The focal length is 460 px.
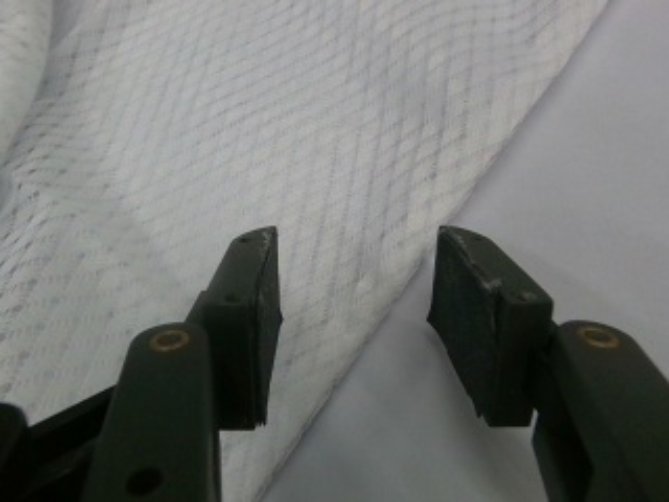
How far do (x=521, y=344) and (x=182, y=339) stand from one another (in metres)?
0.051

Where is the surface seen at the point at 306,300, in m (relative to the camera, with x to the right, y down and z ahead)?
(-0.007, 0.013, 0.120)

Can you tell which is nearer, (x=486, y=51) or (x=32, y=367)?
(x=32, y=367)

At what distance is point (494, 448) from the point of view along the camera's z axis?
0.327 feet

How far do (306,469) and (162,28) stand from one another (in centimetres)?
16.3

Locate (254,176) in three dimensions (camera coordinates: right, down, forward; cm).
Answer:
(-2.5, -2.3, 13.9)

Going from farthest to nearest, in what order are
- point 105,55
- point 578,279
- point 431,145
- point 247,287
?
point 105,55, point 431,145, point 578,279, point 247,287

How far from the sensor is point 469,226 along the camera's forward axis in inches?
4.76

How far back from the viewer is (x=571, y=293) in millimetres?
110

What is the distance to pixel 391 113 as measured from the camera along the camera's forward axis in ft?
0.458

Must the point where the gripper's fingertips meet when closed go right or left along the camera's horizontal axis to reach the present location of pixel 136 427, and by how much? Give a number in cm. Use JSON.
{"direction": "left", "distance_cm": 3.1}

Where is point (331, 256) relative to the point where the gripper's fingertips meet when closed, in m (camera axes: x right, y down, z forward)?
(-0.009, -0.005, 0.012)

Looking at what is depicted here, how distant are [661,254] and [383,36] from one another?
0.342 feet

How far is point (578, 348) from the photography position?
2.53 inches

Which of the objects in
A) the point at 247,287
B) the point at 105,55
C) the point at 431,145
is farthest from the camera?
the point at 105,55

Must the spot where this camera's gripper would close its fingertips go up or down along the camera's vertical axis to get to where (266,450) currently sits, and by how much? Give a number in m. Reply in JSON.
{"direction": "down", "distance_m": 0.041}

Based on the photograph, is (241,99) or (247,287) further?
(241,99)

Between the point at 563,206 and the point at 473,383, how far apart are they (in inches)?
2.53

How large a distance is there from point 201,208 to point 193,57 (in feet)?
0.209

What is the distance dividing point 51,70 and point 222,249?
11.5 cm

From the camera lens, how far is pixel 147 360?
2.49 inches

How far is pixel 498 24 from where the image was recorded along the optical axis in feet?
0.473

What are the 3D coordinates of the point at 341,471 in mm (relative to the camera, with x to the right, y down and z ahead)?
(2, 50, 103)

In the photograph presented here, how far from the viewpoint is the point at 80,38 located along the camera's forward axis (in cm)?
17.6

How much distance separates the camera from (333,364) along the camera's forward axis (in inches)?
4.42

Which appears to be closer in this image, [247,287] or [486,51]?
[247,287]

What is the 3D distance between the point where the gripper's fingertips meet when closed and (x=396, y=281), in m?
0.010
